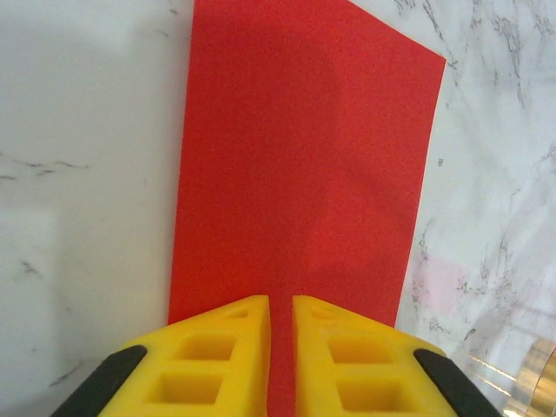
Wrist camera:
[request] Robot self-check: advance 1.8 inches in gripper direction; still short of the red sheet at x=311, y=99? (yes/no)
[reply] no
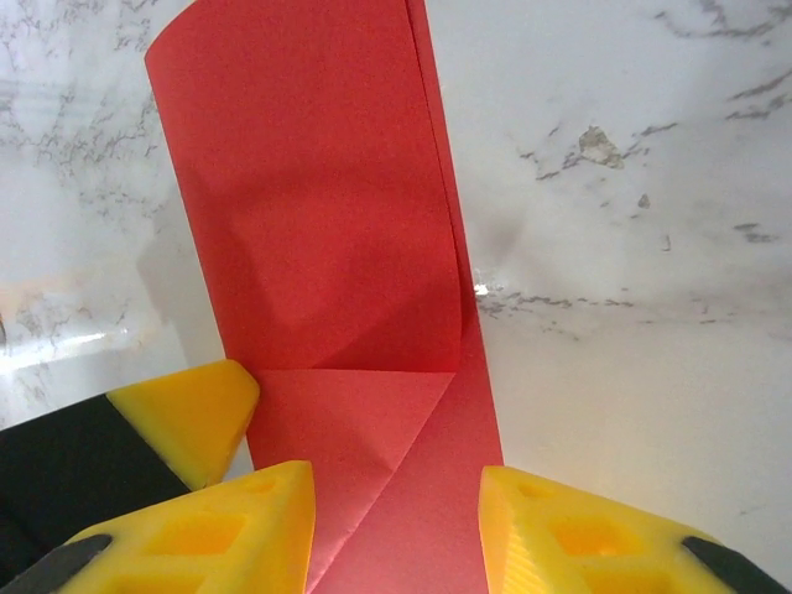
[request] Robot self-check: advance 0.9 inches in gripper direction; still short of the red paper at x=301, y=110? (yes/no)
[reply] yes
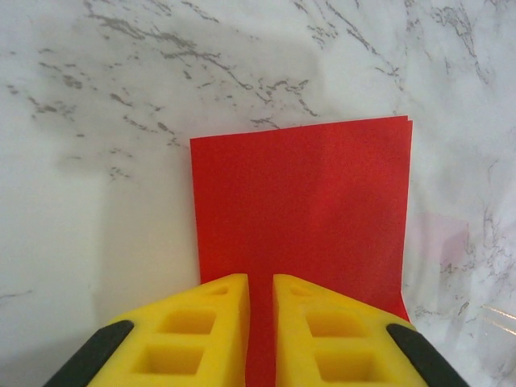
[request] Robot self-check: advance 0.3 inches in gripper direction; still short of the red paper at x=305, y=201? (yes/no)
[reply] yes
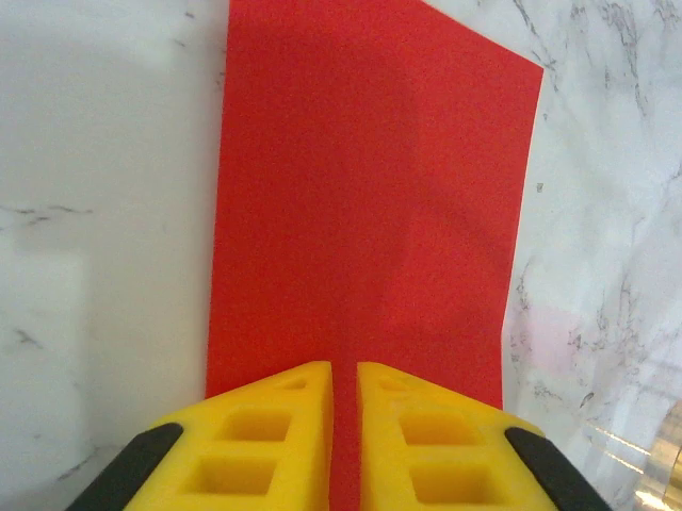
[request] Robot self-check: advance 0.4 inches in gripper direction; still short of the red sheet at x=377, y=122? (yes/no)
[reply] yes
